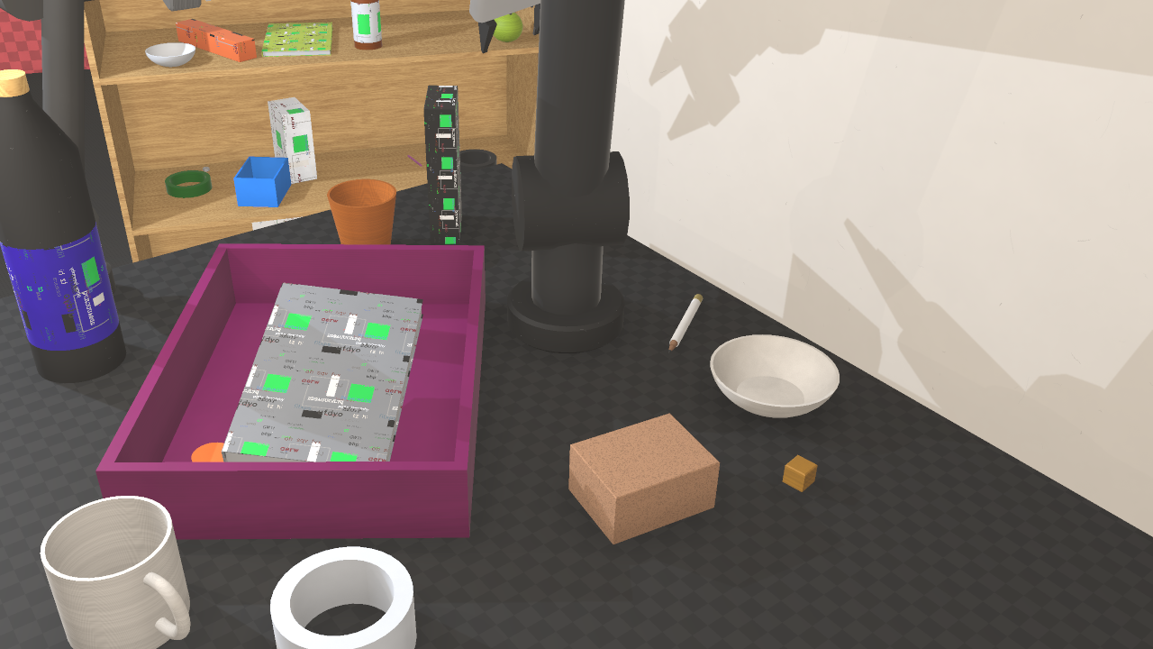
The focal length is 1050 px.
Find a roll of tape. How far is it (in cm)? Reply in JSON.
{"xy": [344, 587], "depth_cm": 82.3}
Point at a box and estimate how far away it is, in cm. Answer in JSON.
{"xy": [642, 477], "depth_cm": 89.4}
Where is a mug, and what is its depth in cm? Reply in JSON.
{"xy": [123, 595], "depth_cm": 75.1}
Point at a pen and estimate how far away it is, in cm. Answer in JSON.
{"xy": [685, 322], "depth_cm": 119.5}
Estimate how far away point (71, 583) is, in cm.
73.8
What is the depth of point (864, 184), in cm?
132.0
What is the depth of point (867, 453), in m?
1.016
